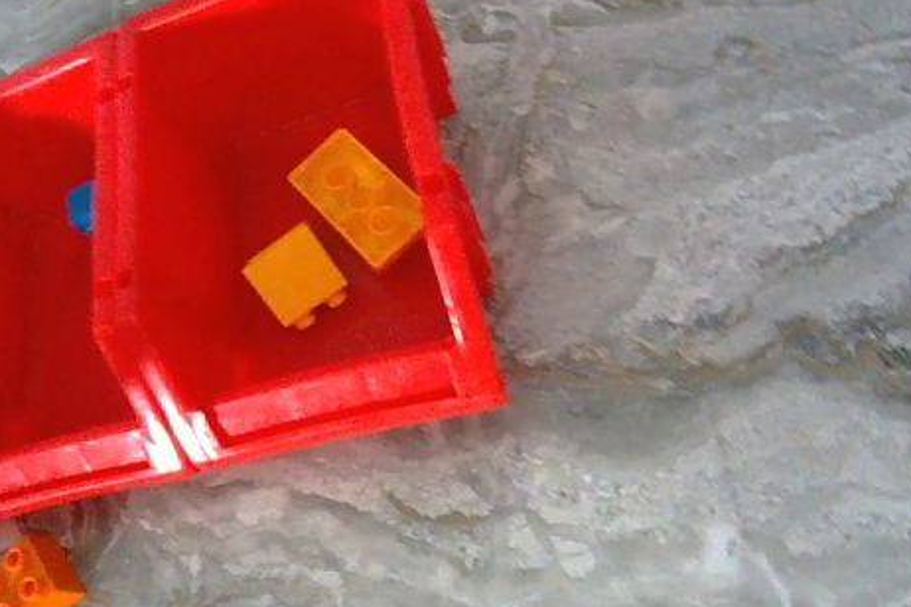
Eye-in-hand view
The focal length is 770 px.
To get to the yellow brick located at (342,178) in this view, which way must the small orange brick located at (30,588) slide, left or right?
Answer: right
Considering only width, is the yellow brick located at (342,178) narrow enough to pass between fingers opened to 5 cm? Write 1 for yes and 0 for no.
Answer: 1
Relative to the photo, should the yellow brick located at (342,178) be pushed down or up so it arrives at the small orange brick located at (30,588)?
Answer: down
